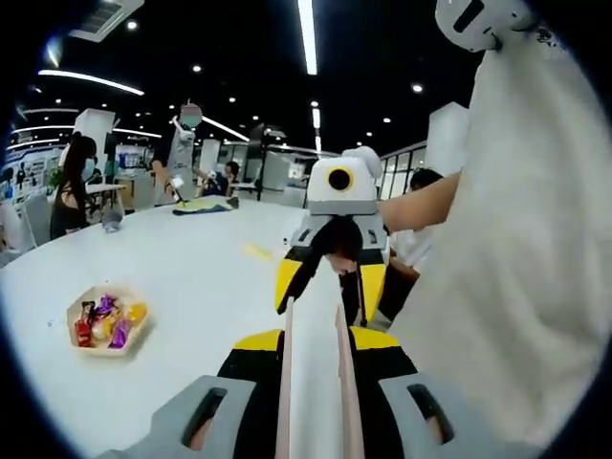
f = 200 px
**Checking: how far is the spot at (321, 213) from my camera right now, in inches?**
9.2

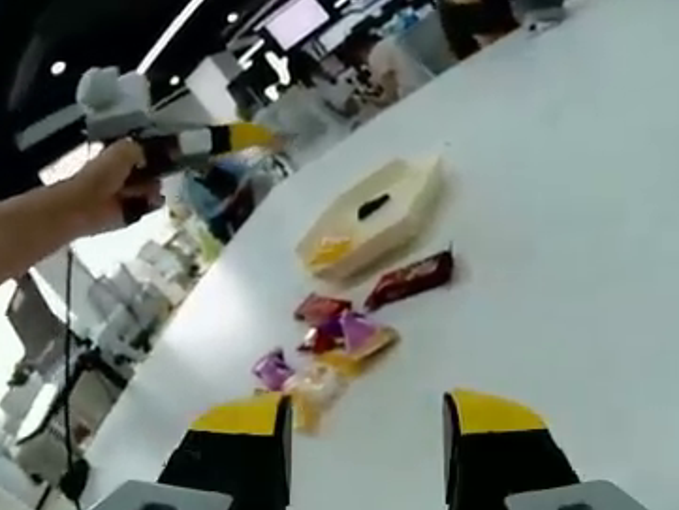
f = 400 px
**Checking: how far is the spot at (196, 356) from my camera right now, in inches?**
22.5

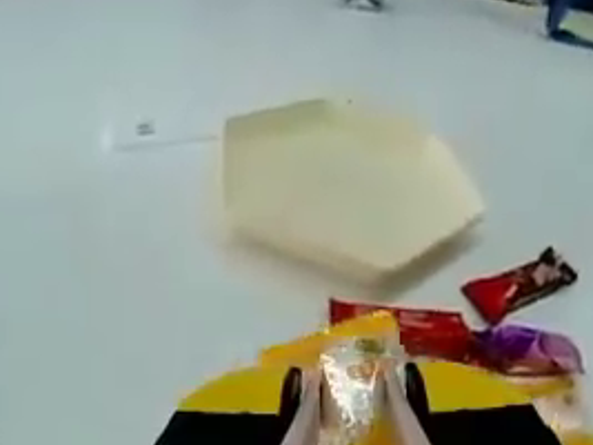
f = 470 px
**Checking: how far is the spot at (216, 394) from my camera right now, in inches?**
3.8

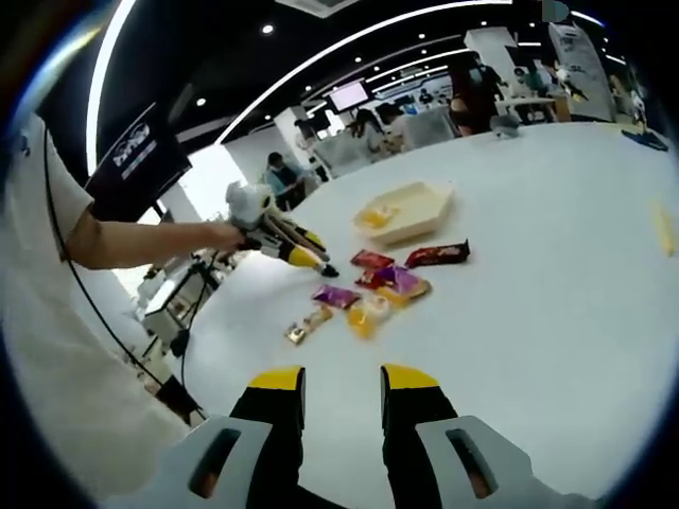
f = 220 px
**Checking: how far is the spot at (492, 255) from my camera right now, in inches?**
9.7

